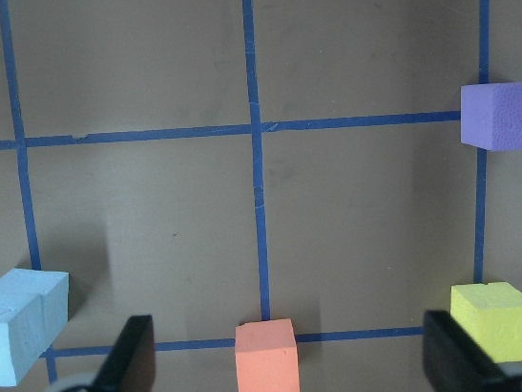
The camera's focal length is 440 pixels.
Input: Side offset from my fingertips to the block at (264, 348) in cm? Number only. Use signs: + is right.
Output: -0.1
Input: How far must the jaws travel forward to reach the level of the block at (264, 348) in cm? Number only.
Output: 26.9
Input: Tell me whether the block at (264, 348) is above or below the gripper axis in the wrist view, and how far. Answer in cm. Number only. Use signs: + is up.
Output: -15.9
